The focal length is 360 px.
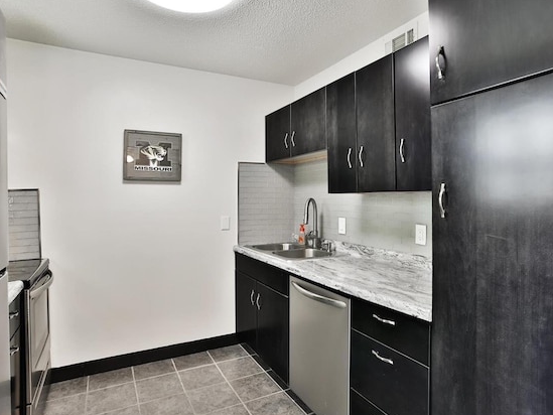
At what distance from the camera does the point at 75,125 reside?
2.80m

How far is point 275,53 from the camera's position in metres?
2.83

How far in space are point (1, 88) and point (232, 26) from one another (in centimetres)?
165

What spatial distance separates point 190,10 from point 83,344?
255 centimetres

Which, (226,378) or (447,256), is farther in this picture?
(226,378)

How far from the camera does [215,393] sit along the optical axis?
254cm

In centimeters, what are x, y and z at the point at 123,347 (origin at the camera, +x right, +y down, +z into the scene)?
(-125, 114, 297)

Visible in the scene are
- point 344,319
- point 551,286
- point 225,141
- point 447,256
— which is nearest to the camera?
point 551,286

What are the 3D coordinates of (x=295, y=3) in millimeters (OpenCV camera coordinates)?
(114, -1195, 2100)

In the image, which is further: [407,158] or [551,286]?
[407,158]

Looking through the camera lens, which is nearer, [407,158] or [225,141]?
[407,158]

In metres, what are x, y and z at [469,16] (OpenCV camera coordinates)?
(0.64, -0.63, 1.16)

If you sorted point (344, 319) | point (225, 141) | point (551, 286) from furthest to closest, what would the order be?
point (225, 141) → point (344, 319) → point (551, 286)

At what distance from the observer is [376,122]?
6.86 ft

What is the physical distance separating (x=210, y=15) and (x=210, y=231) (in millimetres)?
1757

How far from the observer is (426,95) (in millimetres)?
1754

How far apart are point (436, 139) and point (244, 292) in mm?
2318

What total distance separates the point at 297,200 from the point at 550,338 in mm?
2715

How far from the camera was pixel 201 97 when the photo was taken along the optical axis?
3248 mm

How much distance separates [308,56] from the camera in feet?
9.48

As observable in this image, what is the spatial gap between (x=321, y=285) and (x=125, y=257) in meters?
1.76

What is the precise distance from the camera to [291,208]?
11.9 feet

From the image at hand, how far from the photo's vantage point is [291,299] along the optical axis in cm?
240
